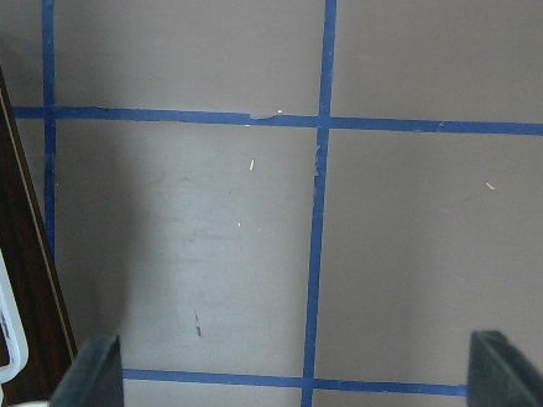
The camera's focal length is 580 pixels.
**quick q: the spot at pixel (x=499, y=225) under 40 centimeters from the cam?
A: No
B: Yes**
A

**What's the range from the camera to the spot at pixel (x=204, y=114)?
A: 71.9 centimeters
B: 49.3 centimeters**
B

**Kindly provide the distance between the spot at pixel (x=131, y=382) and the spot at pixel (x=290, y=99).
A: 51.9 centimeters
B: 29.4 centimeters
C: 91.6 centimeters**
B

**What's the depth to the spot at pixel (x=290, y=99)?
A: 28.9 centimeters
B: 49.1 centimeters**
B

**please estimate depth for the spot at pixel (x=354, y=255)
A: 51.0 centimeters
B: 170.8 centimeters
C: 93.4 centimeters
D: 27.9 centimeters**
A

**From this vantage point, how far off is the spot at pixel (x=489, y=296)?
A: 51.5 centimeters
B: 81.2 centimeters**
A

